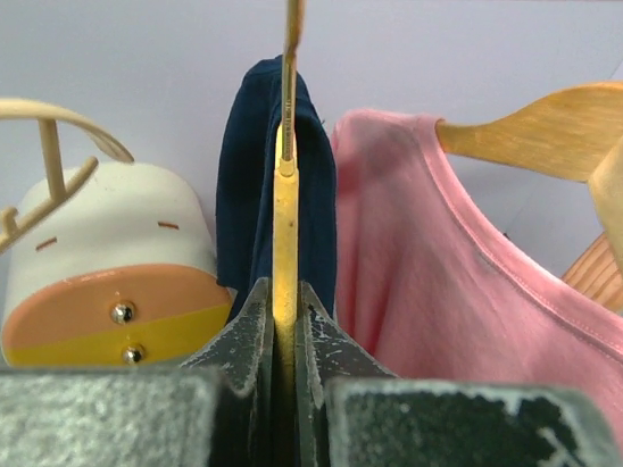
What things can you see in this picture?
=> I can see a pink cloth, a dark navy cloth, a white rounded object with an orange and yellow front, some light wooden-looking pieces, and the gripper's dark fingers holding something thin and yellowish.
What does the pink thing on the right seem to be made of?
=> Fabric
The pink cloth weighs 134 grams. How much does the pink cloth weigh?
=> The pink cloth weighs 134 grams.
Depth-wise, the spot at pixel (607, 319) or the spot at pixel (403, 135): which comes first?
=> the spot at pixel (607, 319)
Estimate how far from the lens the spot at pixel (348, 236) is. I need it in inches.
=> approximately 17.1 inches
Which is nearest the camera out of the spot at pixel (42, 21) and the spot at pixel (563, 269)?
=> the spot at pixel (42, 21)
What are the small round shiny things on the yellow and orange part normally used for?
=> Fastening, or as knobs
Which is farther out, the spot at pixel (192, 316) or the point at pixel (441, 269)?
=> the spot at pixel (192, 316)
